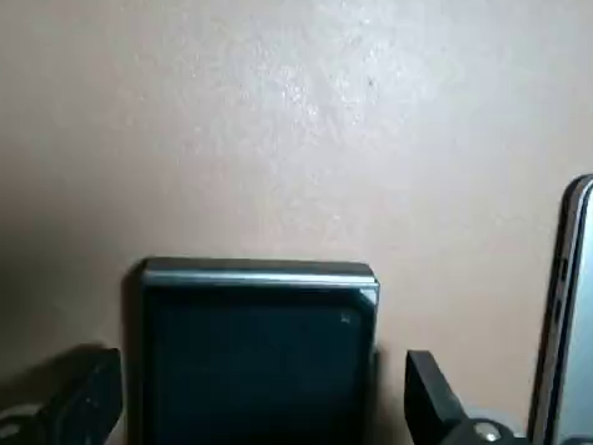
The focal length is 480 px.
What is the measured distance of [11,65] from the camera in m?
0.139

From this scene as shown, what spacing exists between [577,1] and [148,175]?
0.150 m

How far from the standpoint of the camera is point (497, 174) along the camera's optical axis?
16.3 cm

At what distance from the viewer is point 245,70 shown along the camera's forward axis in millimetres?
147

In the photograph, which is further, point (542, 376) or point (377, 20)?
point (542, 376)

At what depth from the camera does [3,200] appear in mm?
147

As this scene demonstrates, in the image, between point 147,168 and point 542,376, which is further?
point 542,376

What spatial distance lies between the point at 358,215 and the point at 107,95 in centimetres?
8.7

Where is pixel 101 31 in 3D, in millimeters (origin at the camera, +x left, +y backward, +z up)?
(58, -140, 57)

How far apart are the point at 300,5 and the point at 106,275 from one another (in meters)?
0.105

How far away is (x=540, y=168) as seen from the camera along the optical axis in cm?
16.4

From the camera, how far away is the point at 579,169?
6.53 inches

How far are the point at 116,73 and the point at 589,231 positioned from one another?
163 mm

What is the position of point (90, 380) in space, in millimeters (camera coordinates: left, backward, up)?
(52, -121, -39)

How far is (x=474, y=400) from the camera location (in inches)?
6.90

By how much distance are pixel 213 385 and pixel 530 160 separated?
0.127 metres

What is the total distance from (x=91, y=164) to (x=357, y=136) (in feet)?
0.275

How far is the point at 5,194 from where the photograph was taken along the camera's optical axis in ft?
0.481

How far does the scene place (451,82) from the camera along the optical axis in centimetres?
15.5

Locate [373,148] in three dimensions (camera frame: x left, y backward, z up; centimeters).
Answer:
(-2.5, -15.6, 2.4)

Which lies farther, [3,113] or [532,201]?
[532,201]
